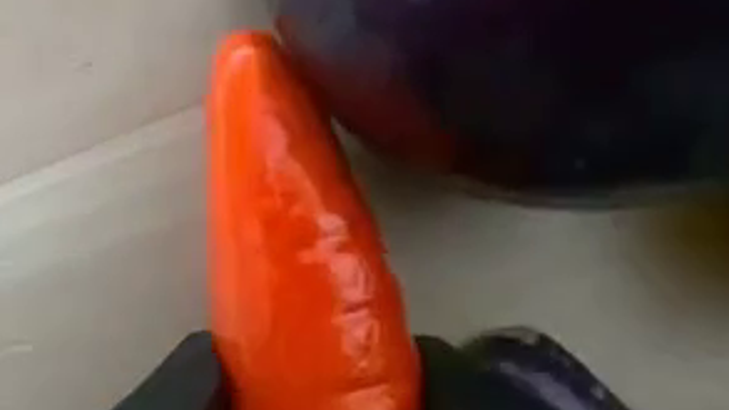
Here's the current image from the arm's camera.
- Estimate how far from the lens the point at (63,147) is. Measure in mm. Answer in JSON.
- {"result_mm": 109}
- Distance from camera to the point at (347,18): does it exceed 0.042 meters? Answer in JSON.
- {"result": true}
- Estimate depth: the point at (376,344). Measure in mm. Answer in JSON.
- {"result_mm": 89}
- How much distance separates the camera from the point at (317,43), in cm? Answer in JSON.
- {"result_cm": 8.7}
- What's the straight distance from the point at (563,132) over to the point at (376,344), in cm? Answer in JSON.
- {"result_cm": 2.9}
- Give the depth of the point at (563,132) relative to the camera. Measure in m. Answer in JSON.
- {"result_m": 0.083}
